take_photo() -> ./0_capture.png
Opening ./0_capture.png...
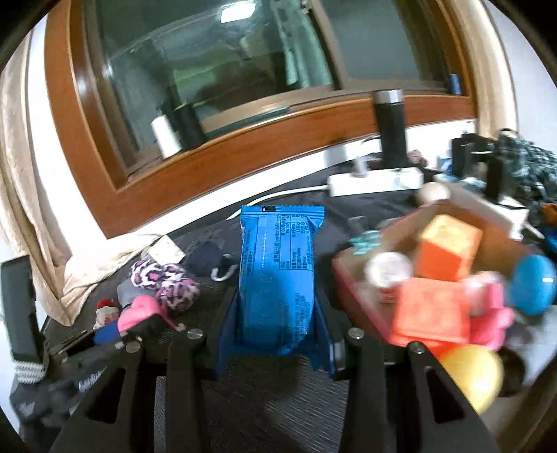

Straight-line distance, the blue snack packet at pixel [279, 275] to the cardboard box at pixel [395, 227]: 151 millimetres.
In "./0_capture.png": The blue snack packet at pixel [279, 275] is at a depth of 117 millimetres.
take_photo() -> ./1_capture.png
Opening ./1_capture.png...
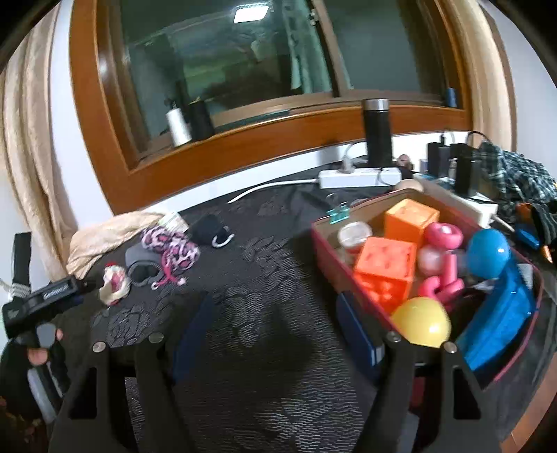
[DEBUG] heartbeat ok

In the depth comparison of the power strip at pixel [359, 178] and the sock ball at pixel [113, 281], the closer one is the sock ball.
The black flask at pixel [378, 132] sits 395 millimetres from the camera.
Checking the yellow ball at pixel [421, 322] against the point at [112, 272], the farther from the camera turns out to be the point at [112, 272].
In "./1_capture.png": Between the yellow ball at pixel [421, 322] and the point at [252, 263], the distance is 228 millimetres.
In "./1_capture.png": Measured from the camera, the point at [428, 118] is 598 millimetres away.
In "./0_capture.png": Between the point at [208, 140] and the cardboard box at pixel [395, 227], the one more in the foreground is the cardboard box at pixel [395, 227].
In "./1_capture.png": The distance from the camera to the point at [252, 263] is 298 millimetres.
